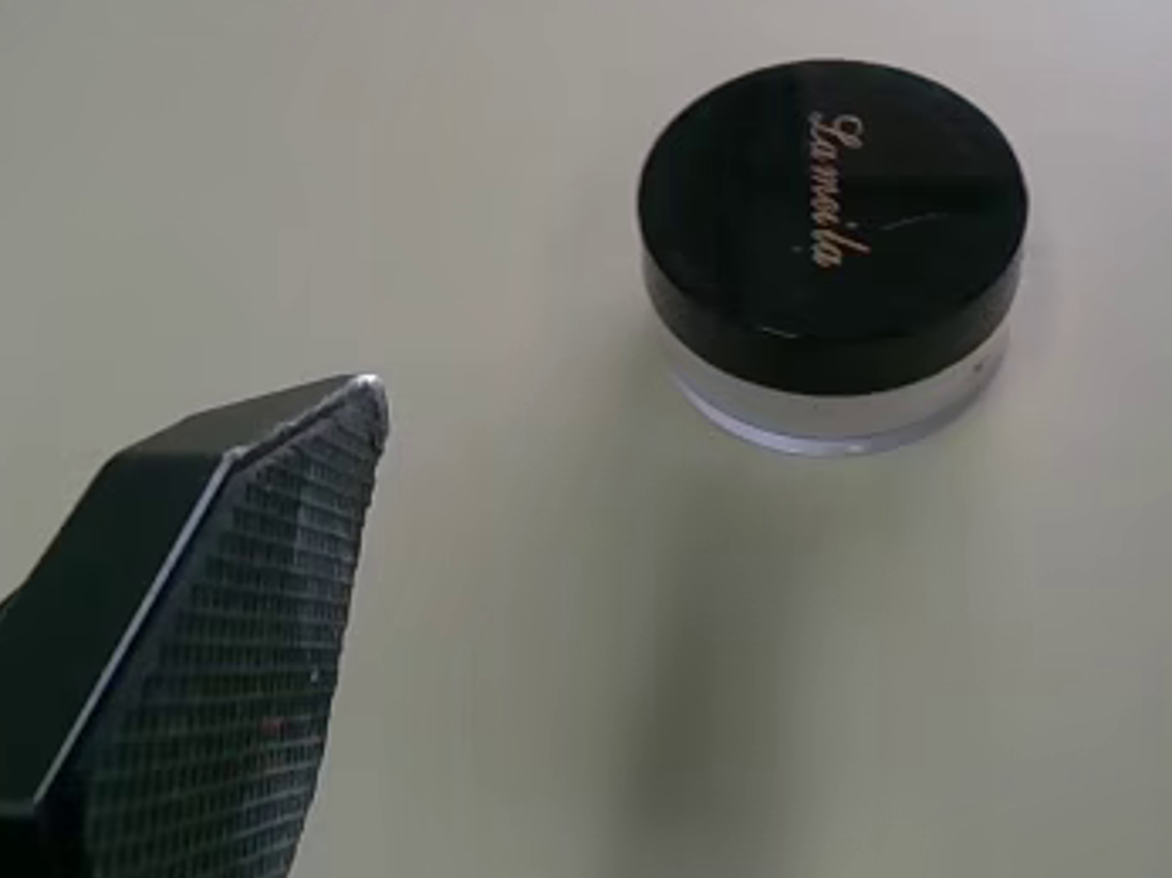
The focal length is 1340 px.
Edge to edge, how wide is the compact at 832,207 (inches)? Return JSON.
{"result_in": 1.9}

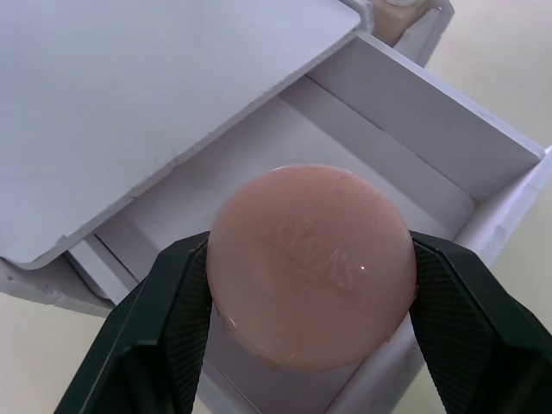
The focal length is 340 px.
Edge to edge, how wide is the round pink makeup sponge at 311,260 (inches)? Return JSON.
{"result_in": 1.9}

